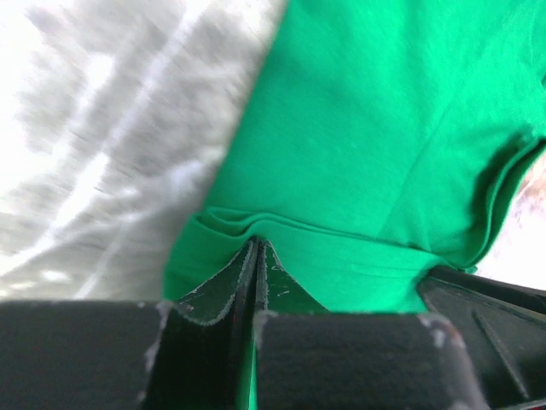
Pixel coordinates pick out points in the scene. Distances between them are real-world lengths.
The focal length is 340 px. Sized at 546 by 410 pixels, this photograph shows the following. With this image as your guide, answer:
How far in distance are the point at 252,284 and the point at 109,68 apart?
77 mm

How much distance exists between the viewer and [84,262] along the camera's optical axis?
0.396ft

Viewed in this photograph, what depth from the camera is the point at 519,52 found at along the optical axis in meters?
0.198

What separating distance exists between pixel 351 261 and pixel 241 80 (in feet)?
0.393

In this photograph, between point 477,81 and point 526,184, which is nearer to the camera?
point 477,81

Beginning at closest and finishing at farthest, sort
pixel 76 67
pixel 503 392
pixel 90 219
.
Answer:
1. pixel 76 67
2. pixel 90 219
3. pixel 503 392

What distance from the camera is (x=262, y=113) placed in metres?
0.130

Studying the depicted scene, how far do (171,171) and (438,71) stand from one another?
141mm

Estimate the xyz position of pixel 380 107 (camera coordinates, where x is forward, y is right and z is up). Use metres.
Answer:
(0.157, 0.052, 0.047)

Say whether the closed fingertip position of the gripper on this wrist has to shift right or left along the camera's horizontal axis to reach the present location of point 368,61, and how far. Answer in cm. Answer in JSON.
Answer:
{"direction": "right", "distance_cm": 4.7}

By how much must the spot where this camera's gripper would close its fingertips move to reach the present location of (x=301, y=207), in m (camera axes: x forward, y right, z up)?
(0.009, 0.020, 0.018)

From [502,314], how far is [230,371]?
19.4 centimetres

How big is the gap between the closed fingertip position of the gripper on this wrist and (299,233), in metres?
0.025

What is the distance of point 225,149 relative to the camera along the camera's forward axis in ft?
0.424

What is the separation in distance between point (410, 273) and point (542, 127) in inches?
5.65

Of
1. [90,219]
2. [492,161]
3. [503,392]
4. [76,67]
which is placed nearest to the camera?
[76,67]

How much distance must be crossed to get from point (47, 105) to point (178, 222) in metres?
0.059

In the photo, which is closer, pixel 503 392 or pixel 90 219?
pixel 90 219

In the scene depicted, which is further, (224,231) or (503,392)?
(503,392)

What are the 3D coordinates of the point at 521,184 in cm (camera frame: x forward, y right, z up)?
(28.4, 21.5, 2.0)

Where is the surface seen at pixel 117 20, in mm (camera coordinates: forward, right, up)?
(94, -44, 53)

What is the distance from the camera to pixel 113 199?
11.6 centimetres

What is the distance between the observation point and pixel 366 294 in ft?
0.700

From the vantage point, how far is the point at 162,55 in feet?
0.341

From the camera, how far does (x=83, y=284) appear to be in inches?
4.88

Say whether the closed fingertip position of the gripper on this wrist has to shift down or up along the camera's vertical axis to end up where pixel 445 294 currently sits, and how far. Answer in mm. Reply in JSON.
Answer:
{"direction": "down", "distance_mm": 37}

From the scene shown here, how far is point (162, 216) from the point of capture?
12.8cm
